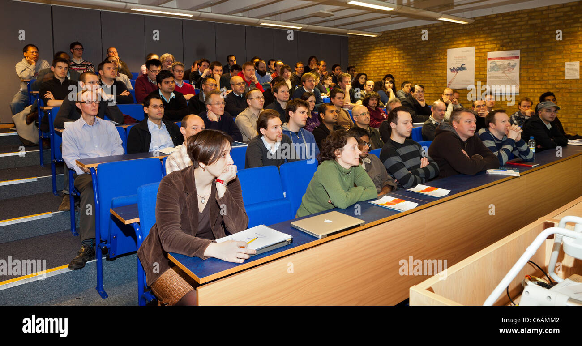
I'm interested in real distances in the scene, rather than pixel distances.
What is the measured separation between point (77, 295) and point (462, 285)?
2538 millimetres

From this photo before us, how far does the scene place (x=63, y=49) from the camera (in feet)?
27.5

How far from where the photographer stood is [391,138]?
10.9 feet

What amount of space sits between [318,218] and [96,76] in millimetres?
3275

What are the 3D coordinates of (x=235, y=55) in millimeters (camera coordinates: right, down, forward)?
(-1567, -3297, 10883)

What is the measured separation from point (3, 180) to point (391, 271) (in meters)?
3.83

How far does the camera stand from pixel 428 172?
10.7 ft

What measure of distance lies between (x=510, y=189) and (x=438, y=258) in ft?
3.65

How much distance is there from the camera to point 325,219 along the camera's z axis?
204 centimetres

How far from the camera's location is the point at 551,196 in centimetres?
374

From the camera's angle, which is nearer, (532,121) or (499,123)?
(499,123)

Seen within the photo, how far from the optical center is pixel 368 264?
2.05 metres

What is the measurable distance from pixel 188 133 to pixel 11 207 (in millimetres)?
1816

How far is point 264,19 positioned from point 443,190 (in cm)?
840

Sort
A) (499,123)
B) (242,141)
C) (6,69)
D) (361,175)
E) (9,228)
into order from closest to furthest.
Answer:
(361,175), (9,228), (499,123), (242,141), (6,69)

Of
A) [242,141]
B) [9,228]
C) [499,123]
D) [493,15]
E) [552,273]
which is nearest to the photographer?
[552,273]

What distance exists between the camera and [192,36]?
10.1 metres

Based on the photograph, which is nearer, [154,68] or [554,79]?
[154,68]

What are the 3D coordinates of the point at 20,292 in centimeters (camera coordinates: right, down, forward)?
(-179, 79, 256)

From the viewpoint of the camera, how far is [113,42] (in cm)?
897

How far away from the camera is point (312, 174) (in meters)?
3.06

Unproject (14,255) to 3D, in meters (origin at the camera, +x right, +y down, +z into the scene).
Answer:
(-2.08, 0.62, 2.91)

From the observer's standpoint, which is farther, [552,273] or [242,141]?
[242,141]
